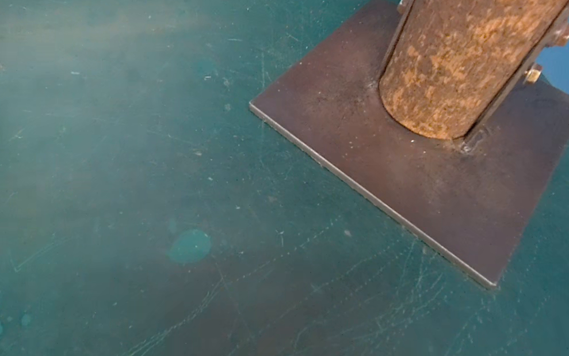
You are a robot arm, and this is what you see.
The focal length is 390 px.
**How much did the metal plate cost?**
Can't tell from the photo.

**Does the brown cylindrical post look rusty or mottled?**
Yes, it does.

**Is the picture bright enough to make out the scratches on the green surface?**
Yes, they're clearly visible.

**The spot at (370,240) or the spot at (209,293), which one's closer? Reply in plain English.**
Going with the spot at (209,293).

**Report the depth value at the spot at (412,106). Round it. Reply in plain English.**
It's roughly 23cm from the lens.

